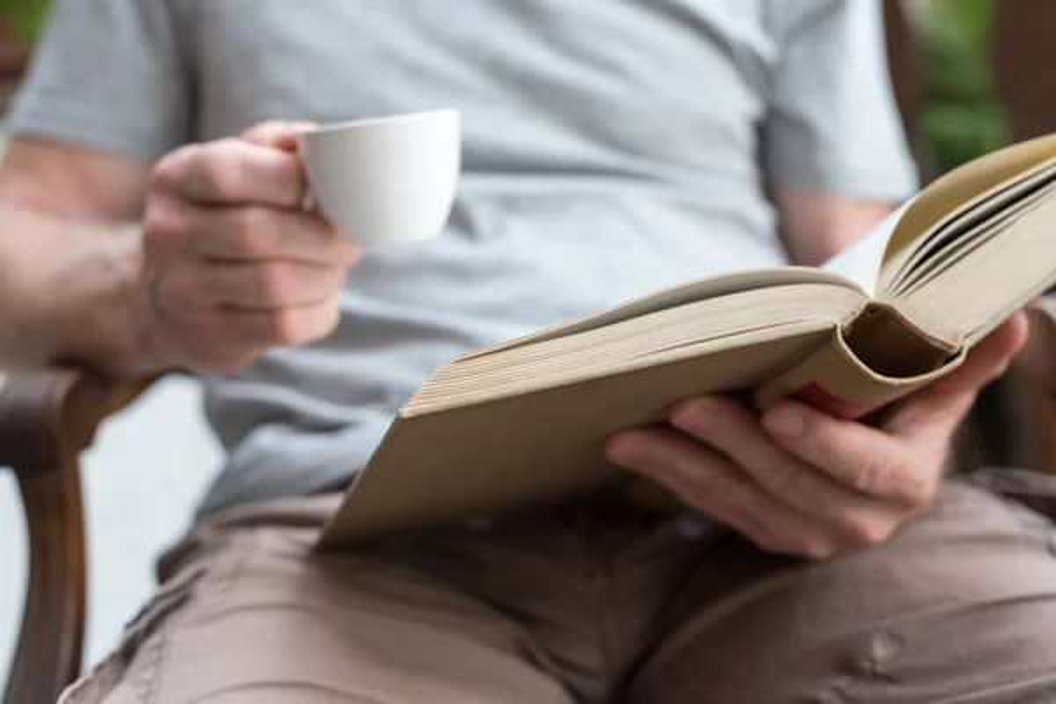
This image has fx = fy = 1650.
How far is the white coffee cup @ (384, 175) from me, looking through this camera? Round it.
I'd estimate 69 cm.
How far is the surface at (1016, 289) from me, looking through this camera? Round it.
I'd estimate 65 cm.
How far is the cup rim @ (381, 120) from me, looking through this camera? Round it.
I'd estimate 67 cm.
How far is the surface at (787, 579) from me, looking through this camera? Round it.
I'd estimate 78 cm.
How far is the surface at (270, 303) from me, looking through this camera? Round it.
I'd estimate 74 cm.
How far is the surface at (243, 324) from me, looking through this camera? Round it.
I'd estimate 76 cm.
